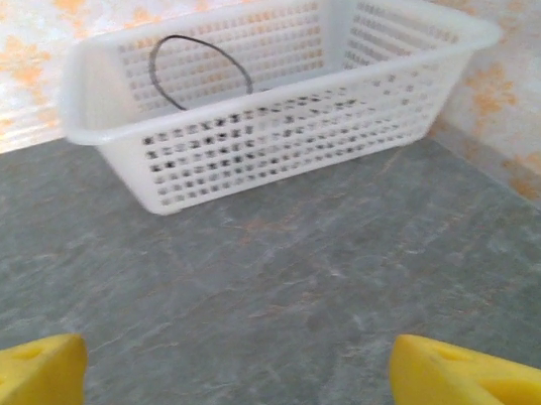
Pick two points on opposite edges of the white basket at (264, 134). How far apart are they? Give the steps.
True size: about 31.9 cm
Opposite edges: (69, 140), (497, 40)
Size in pixels = sqrt((497 - 69)^2 + (140 - 40)^2) = 440 px
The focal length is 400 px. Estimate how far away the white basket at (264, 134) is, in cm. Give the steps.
Depth = focal length * true size / size in pixels = 400 * 31.9 / 440 = 29.0 cm
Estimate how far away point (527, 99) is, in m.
0.351
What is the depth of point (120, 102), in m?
0.457
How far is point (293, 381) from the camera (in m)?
0.221
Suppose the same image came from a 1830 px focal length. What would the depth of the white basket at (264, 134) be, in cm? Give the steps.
Depth = focal length * true size / size in pixels = 1830 * 31.9 / 440 = 132.7 cm
